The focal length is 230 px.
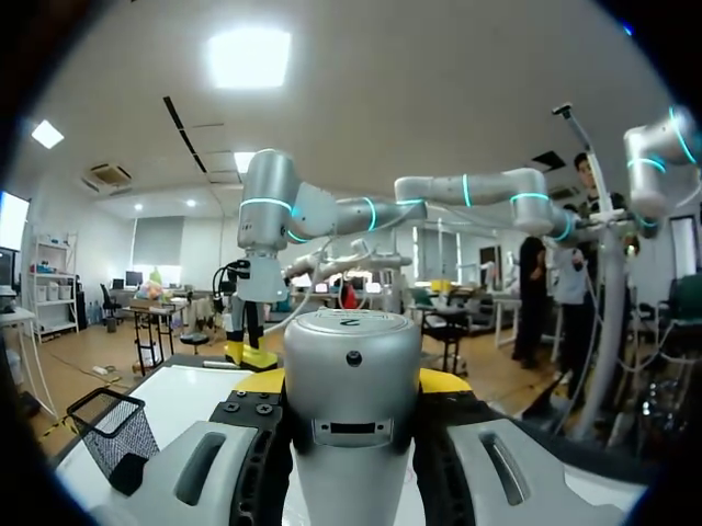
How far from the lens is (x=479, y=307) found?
434.9 centimetres

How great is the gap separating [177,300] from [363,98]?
2675 millimetres

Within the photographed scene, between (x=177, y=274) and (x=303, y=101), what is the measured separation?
4.052 m

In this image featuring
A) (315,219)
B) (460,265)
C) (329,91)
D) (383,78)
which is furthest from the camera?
(460,265)

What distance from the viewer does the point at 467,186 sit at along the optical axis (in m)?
0.615

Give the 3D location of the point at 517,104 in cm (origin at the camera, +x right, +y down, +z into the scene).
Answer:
(156.9, -162.7, 140.6)

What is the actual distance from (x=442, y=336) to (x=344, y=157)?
2571 millimetres

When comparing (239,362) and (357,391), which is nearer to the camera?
(357,391)

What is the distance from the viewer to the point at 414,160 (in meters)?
2.909

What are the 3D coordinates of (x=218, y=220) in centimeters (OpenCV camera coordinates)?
(-281.7, -102.7, 408.5)

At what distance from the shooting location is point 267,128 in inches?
82.26

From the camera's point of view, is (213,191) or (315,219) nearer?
(315,219)

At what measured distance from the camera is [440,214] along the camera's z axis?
4778 mm

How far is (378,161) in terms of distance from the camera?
2.996 metres

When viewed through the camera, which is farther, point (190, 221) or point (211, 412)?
point (190, 221)

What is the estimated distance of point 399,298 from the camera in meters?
2.280

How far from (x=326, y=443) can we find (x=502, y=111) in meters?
2.707

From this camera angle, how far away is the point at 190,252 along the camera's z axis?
3.824 m

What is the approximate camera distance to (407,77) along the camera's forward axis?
1.415 metres

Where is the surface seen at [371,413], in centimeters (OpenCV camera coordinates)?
(0.5, 4.6, 6.5)

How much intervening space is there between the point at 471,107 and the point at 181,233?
528.3 centimetres

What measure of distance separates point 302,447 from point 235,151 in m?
3.255

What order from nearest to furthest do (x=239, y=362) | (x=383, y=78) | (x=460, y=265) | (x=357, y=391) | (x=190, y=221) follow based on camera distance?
(x=357, y=391)
(x=239, y=362)
(x=383, y=78)
(x=190, y=221)
(x=460, y=265)
